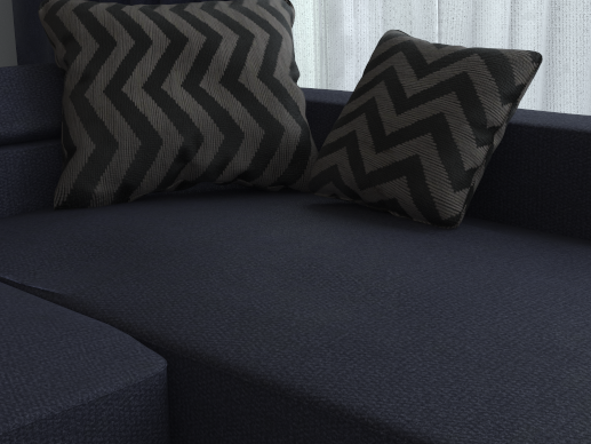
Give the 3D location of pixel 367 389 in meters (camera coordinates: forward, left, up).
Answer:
(1.23, -0.09, -0.20)

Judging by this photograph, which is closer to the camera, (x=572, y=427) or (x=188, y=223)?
(x=572, y=427)

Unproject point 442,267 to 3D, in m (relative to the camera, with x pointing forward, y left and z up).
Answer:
(1.60, -0.23, -0.07)

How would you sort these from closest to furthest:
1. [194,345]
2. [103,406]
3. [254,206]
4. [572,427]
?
[572,427] < [103,406] < [194,345] < [254,206]

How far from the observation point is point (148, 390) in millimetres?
1351

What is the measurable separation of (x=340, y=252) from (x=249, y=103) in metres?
0.61

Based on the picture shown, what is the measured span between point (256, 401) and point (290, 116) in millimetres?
1016

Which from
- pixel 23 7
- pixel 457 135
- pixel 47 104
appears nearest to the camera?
pixel 457 135

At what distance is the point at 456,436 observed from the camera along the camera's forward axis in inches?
43.7

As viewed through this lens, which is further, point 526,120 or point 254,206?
point 254,206

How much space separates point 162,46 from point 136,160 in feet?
0.88

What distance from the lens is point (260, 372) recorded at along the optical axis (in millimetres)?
1307

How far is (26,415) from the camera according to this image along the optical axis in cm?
123

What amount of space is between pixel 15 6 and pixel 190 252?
2894 mm

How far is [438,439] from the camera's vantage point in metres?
1.11

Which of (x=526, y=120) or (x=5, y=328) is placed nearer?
(x=5, y=328)

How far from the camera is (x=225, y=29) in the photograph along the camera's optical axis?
2.23 metres

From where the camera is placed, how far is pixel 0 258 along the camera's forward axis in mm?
1832

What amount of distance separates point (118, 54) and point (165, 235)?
54 centimetres

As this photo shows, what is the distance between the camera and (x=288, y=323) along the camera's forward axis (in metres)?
1.42

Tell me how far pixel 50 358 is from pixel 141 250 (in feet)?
1.40

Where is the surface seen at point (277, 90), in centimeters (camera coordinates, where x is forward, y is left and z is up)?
(220, 4, 29)

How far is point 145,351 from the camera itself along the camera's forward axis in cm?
142
